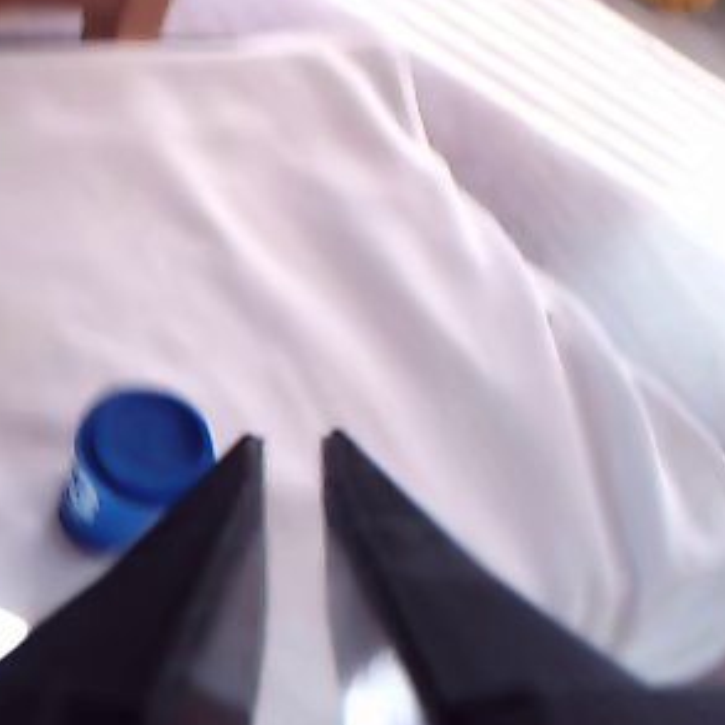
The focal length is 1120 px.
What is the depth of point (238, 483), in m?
0.115
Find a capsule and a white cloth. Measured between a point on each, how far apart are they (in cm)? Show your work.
Capsule: at (132, 466), depth ≈ 28.2 cm
White cloth: at (263, 258), depth ≈ 40.9 cm
Gap in the image plane ≈ 5.8 cm
Depth gap = 40.9 − 28.2 = 12.7 cm
Total distance = √(gap in the image plane² + depth gap²) = √(5.8² + 12.7²) = 14.0 cm
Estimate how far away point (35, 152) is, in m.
0.395
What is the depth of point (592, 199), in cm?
178.3
